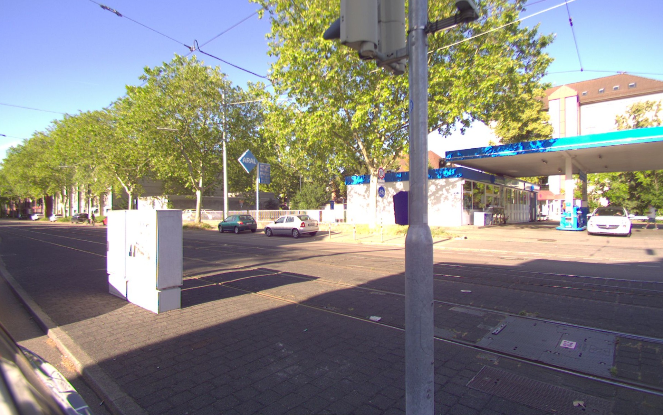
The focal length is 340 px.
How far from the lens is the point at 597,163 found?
25.0 metres

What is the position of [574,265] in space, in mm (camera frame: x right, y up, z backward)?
(6386, -1473, -8864)

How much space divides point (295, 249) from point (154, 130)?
21302 millimetres

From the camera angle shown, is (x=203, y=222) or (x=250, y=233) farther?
(x=203, y=222)

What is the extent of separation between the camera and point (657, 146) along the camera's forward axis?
18.4 metres

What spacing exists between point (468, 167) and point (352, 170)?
35.3m

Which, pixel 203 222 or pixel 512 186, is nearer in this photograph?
pixel 512 186

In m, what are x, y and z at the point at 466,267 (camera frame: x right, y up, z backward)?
(3.35, -1.43, -8.26)

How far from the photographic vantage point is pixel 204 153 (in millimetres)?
33185

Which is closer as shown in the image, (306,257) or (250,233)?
(306,257)

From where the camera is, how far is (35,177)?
186 ft

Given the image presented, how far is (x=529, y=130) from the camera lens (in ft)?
160

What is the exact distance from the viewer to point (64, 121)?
165ft

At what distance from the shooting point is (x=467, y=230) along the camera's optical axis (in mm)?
21635

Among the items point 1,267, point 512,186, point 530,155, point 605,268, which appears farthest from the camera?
point 512,186

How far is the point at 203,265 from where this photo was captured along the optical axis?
9052 mm

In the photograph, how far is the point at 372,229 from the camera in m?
21.3

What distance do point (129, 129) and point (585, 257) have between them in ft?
116

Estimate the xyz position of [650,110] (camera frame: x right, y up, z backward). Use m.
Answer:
(39.15, 11.30, -41.66)

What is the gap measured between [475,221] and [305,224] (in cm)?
1183

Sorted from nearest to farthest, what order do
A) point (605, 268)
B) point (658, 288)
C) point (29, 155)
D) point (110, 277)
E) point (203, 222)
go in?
point (658, 288), point (110, 277), point (605, 268), point (203, 222), point (29, 155)

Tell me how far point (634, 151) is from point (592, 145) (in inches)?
171

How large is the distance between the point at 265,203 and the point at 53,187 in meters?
38.3
